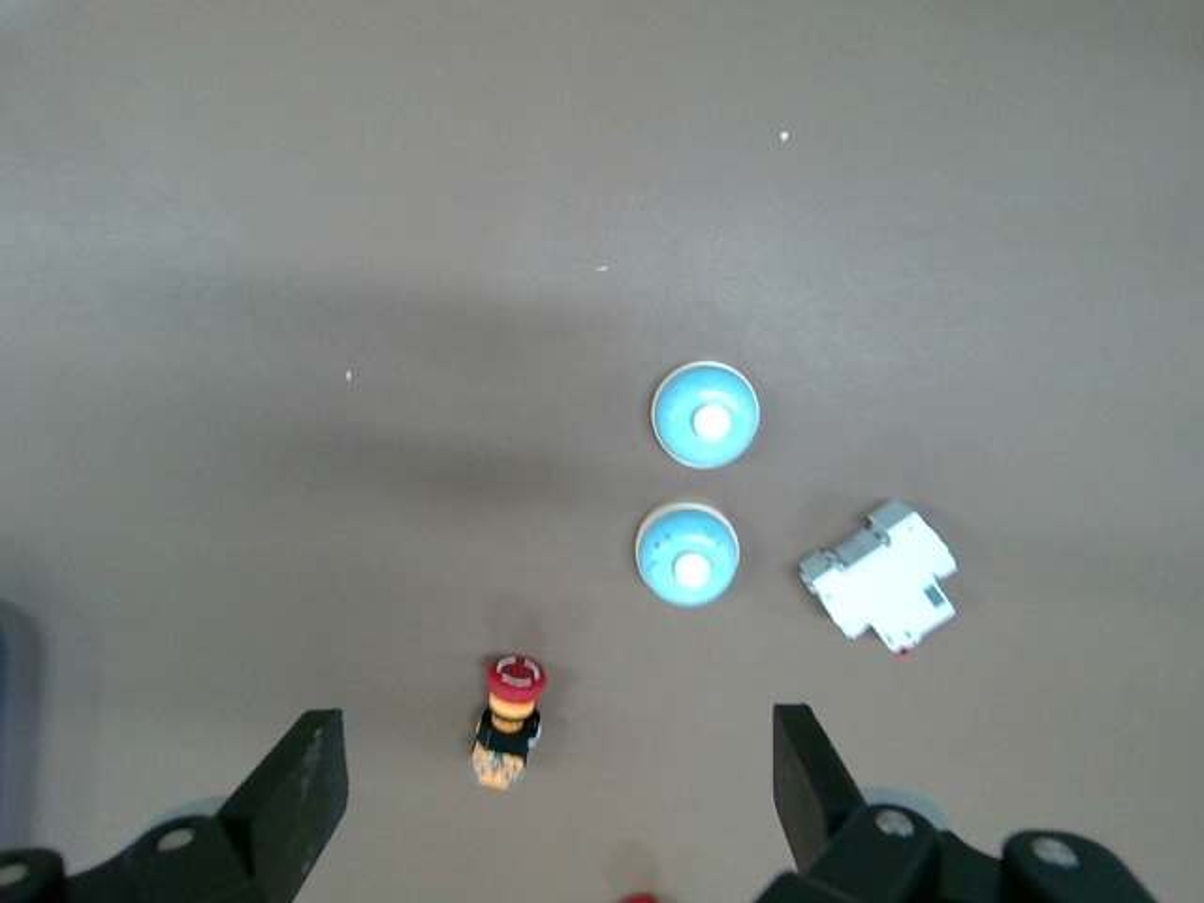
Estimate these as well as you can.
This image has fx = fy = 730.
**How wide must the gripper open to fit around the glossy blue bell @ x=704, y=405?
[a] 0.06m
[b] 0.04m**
[a] 0.06m

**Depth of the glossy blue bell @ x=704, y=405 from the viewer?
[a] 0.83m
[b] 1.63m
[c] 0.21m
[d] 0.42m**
[d] 0.42m

